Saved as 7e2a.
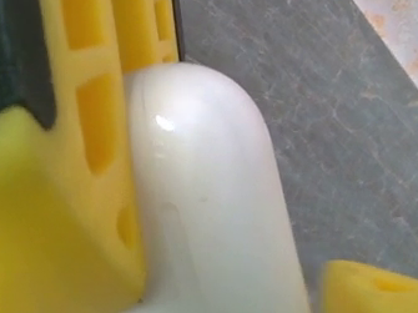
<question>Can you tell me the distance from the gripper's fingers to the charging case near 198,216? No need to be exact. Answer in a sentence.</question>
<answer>The gap from the gripper tips to the charging case near 198,216 is around 3 cm.</answer>
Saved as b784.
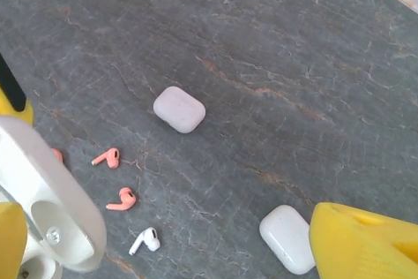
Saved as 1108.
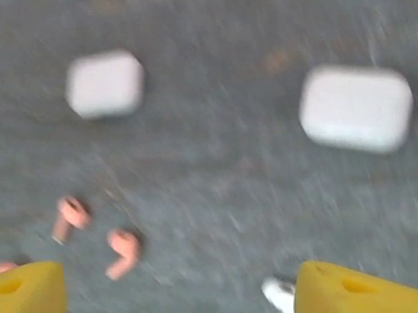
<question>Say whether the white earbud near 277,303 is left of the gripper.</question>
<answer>no</answer>
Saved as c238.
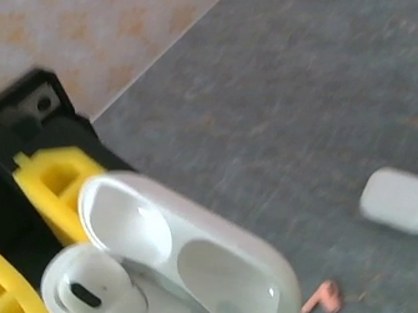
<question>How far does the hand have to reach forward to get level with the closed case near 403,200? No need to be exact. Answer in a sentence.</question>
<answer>Along the tool axis, the closed case near 403,200 sits beyond the tool tip by 24 cm.</answer>
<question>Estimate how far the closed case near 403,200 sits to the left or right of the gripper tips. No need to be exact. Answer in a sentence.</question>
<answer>Seen from the wrist camera, the closed case near 403,200 is offset from the fingertips by 18 cm right.</answer>
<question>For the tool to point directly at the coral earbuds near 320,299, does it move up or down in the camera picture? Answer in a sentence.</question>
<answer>To be aimed dead at the coral earbuds near 320,299, I should move in my camera view down.</answer>
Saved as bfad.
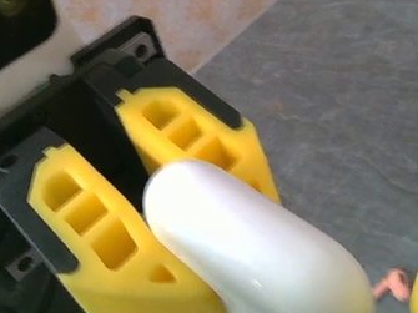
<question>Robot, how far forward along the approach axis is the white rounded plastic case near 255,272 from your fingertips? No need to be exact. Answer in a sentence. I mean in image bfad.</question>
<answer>Along the tool axis, the white rounded plastic case near 255,272 sits beyond the tool tip by 1 cm.</answer>
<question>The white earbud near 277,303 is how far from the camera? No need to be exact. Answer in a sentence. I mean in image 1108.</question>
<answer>The depth of the white earbud near 277,303 is 27 cm.</answer>
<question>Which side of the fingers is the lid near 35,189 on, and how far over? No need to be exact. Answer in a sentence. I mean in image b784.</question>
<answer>Compared with the fingertips, the lid near 35,189 sits off to the side by 4 cm left.</answer>
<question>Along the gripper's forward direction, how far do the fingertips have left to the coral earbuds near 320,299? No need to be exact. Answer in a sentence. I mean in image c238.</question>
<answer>The coral earbuds near 320,299 lie ahead of the gripper tips, along the gripper axis, by 21 cm.</answer>
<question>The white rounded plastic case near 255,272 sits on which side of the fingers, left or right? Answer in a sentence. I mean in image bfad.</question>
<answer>For alignment with the white rounded plastic case near 255,272, the direction of travel is right.</answer>
